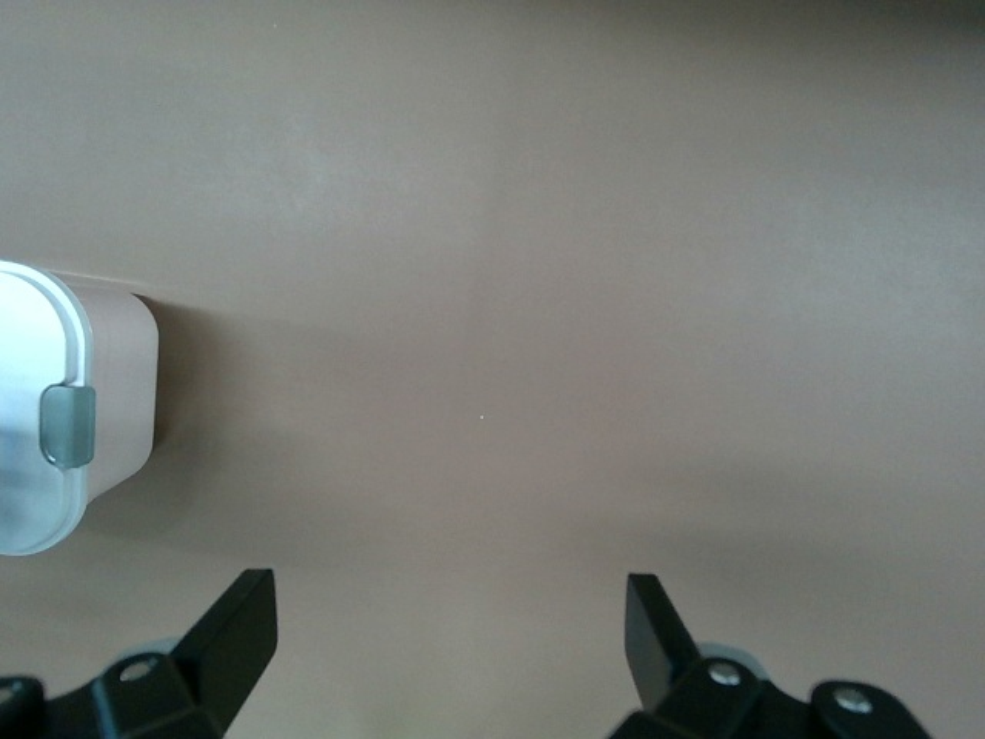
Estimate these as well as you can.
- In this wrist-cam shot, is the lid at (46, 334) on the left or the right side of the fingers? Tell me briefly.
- I'm going with left.
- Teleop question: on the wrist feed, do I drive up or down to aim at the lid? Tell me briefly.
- Head up to aim at the lid.
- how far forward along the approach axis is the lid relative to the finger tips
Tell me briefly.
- 28.3 cm ahead.
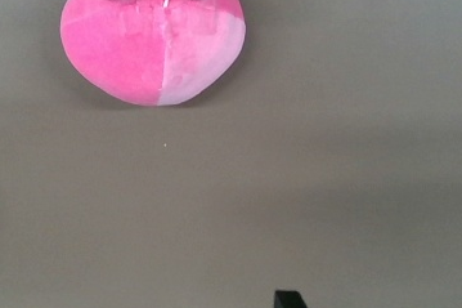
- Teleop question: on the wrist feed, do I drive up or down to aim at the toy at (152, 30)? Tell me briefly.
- Head up to aim at the toy at (152, 30).
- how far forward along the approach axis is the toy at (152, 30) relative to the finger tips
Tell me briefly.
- 30.2 cm ahead.
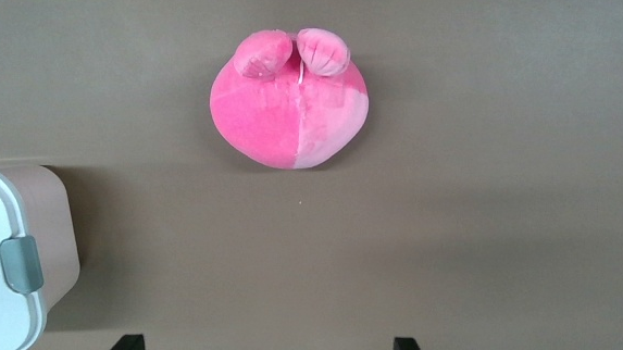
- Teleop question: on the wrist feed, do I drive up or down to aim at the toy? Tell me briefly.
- Head up to aim at the toy.
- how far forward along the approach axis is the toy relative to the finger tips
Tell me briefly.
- 29.6 cm ahead.
